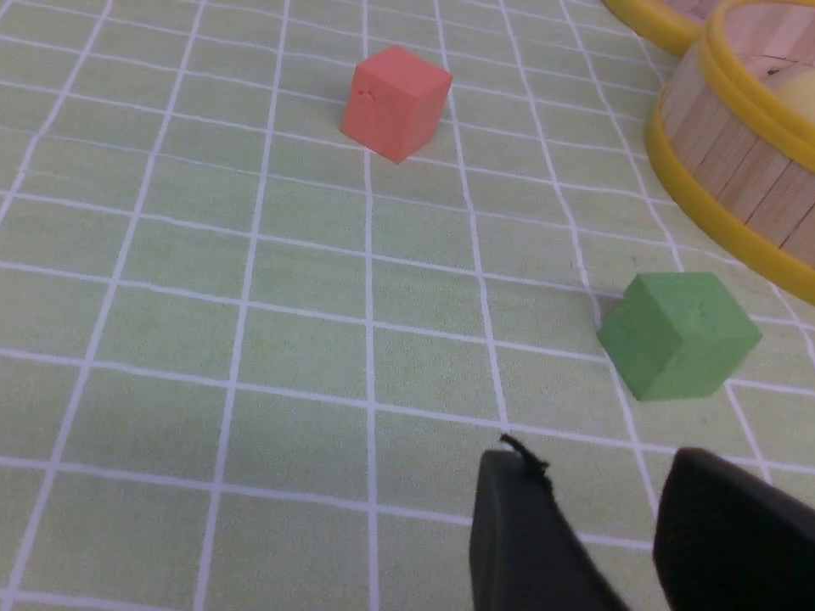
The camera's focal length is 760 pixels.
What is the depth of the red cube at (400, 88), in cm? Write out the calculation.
Physical span ≈ 4.8 cm
Opposite edges: (371, 149), (417, 56)
Span in pixels = √((417 − 371)² + (149 − 56)²) = 104 px
Depth = focal length × physical span / span in pixels = 760 × 4.8 / 104 = 35.1 cm
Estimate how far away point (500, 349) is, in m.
0.29
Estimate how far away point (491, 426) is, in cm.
26.5
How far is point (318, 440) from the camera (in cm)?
24.5
